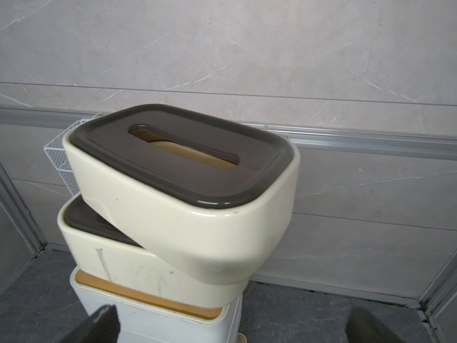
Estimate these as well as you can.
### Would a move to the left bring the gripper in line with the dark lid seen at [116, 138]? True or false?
true

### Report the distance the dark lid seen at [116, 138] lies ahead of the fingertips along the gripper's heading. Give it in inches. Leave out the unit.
5.2

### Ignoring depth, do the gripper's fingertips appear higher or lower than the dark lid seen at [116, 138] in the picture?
lower

